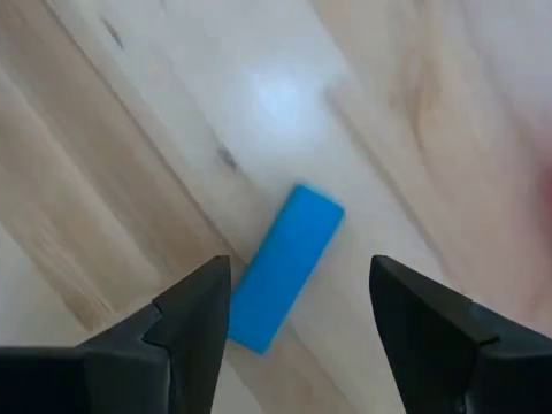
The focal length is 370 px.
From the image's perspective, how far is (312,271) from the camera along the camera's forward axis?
0.587ft

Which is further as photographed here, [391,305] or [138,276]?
[138,276]

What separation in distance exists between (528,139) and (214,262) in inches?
6.74

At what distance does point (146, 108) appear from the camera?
0.560ft

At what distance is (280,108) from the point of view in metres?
0.175

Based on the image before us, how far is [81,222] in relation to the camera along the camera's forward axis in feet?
0.559

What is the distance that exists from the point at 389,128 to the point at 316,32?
5.7 centimetres

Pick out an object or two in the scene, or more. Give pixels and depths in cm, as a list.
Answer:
- lone blue block (285, 267): 16.6 cm

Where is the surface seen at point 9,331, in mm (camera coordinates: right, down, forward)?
(-126, 59, 170)

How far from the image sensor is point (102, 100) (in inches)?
6.66

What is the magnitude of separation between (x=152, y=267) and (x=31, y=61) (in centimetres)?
10.9

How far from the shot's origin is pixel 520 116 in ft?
0.601

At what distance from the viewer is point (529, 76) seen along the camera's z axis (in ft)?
0.600

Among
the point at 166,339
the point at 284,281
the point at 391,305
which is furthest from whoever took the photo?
the point at 284,281

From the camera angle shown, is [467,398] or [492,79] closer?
[467,398]

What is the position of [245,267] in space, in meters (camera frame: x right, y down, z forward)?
(-0.015, 0.029, 0.177)

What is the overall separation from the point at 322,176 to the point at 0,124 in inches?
5.94

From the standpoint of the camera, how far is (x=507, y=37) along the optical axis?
181mm
